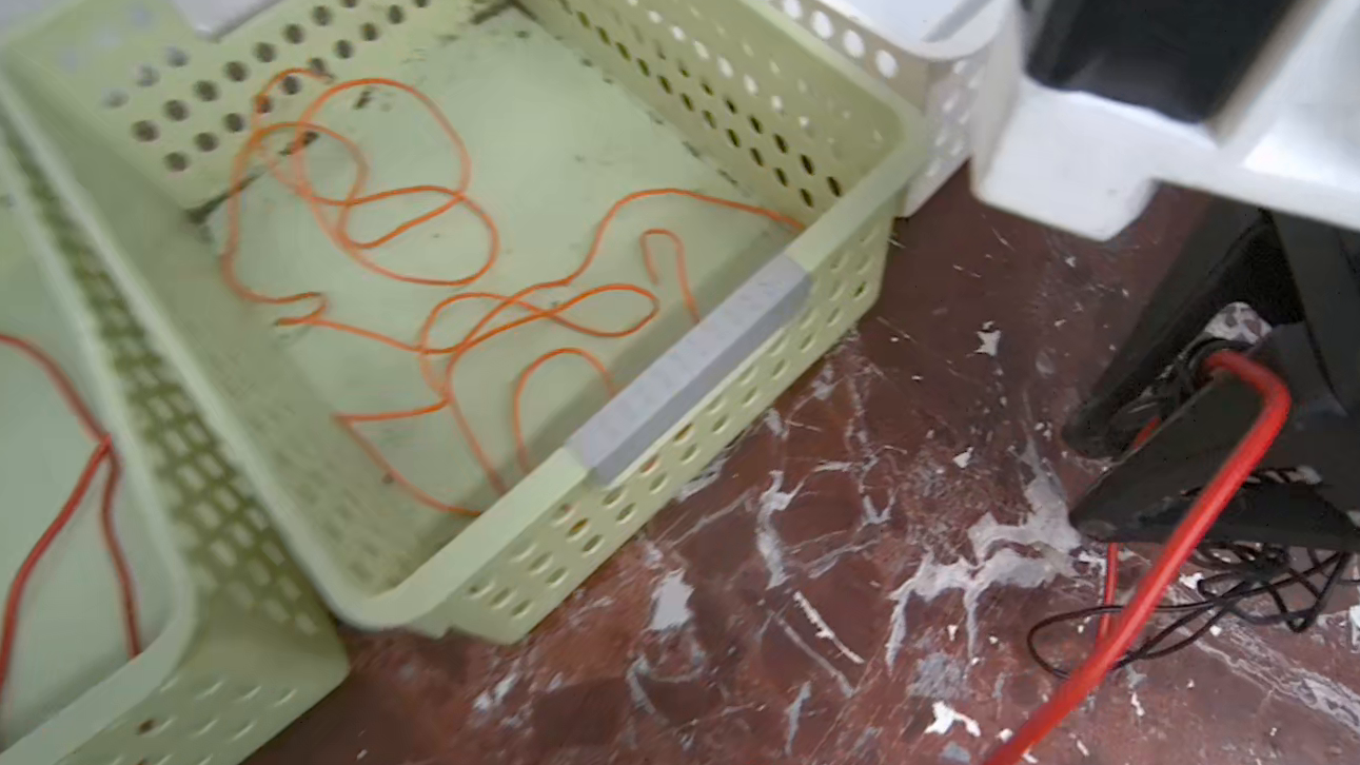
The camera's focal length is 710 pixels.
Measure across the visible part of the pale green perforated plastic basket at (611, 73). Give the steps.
Real span ≈ 21.0 cm
Edges: (190, 386), (765, 7)
Span in pixels = √((765 − 190)² + (386 − 7)²) = 689 px
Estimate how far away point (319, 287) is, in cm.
31.1
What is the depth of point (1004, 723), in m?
0.232
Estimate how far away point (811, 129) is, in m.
0.261
